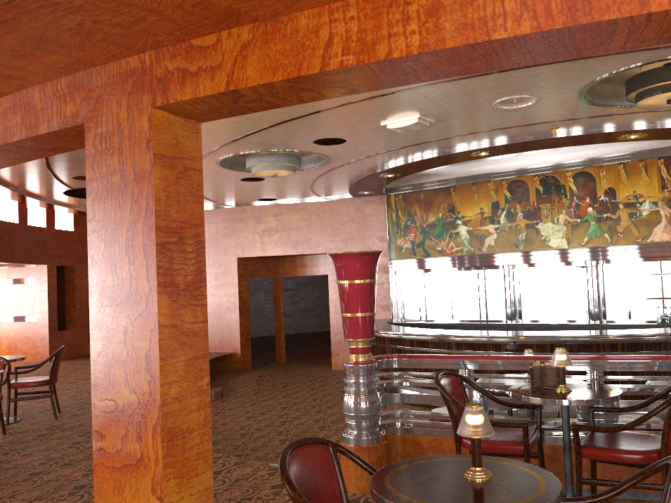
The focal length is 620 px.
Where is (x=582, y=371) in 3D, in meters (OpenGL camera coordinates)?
(2.86, -1.39, -7.23)

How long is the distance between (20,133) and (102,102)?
499mm

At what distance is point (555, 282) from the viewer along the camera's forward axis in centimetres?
1086

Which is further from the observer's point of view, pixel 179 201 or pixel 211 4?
pixel 179 201

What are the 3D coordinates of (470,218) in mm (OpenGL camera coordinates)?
(2503, 619, -11592)

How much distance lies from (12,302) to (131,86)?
42.5ft

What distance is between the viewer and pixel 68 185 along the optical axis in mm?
10221

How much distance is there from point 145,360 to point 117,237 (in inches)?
17.8

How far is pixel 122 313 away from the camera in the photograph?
2203 millimetres

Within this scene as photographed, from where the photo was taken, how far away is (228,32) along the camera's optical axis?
2019 mm

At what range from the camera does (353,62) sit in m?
1.83

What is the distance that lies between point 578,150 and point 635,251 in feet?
6.11

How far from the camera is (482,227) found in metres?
11.5

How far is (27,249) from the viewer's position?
1246cm

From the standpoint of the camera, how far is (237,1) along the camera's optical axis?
1.82 m

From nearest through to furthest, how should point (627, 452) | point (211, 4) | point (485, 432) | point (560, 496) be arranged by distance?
1. point (211, 4)
2. point (560, 496)
3. point (485, 432)
4. point (627, 452)

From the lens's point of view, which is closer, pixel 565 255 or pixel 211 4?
pixel 211 4

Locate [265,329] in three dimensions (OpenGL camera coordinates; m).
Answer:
(-2.61, -2.89, -23.11)

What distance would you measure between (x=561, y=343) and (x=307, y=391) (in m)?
4.43

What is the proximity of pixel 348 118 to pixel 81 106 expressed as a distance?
472 cm

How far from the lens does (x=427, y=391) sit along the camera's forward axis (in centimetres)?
902

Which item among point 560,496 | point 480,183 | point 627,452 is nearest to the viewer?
point 560,496

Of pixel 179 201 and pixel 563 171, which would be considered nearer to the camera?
pixel 179 201
